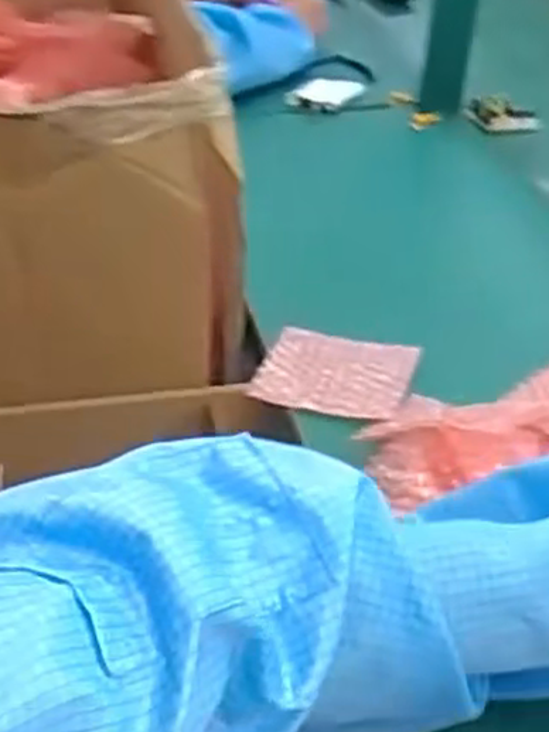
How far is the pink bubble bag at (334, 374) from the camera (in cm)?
75.4
